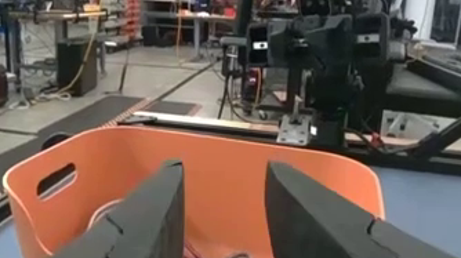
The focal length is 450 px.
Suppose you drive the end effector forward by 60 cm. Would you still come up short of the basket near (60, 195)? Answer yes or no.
No
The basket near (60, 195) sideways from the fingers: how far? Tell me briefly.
12.7 cm left or so.
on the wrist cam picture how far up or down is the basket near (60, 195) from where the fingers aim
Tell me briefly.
Just 16.5 cm down.
